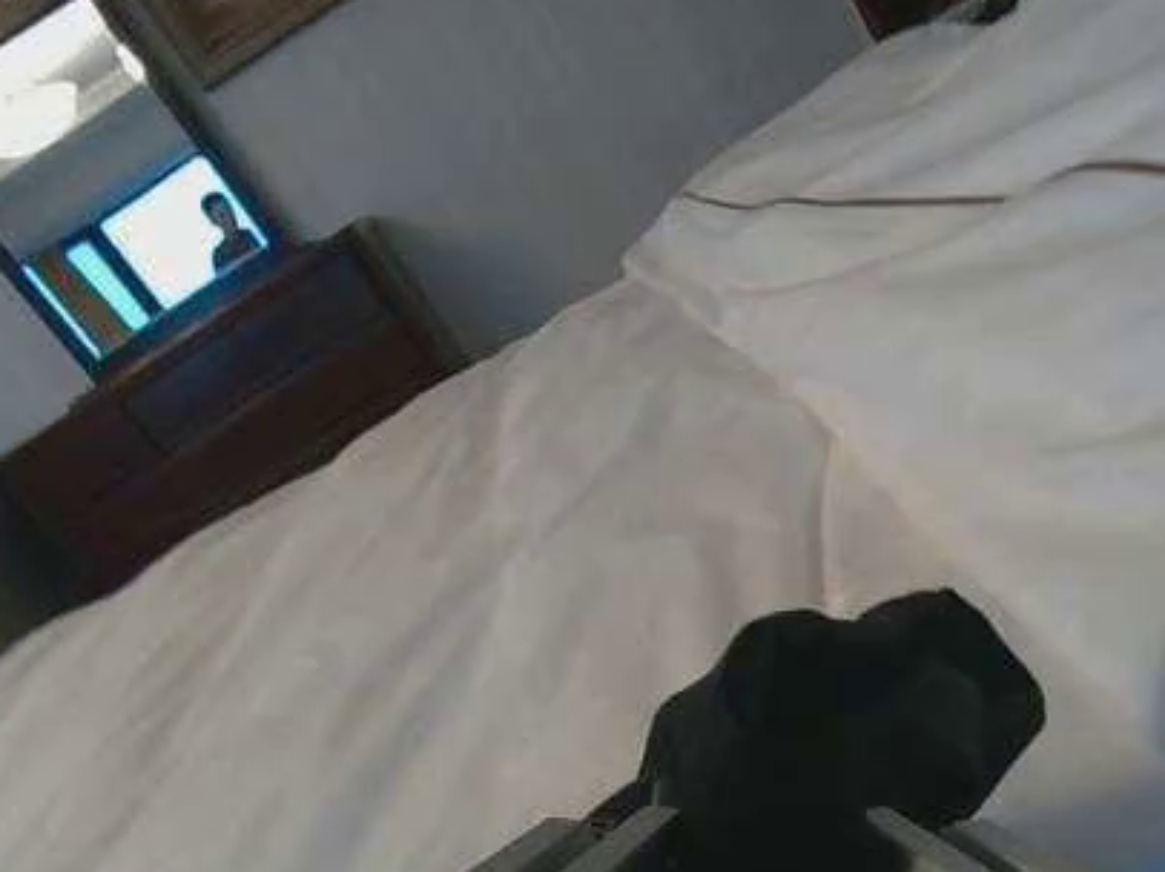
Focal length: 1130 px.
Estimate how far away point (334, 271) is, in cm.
285.4
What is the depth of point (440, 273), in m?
3.38
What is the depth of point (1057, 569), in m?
0.37
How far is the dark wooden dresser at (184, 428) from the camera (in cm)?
293.9
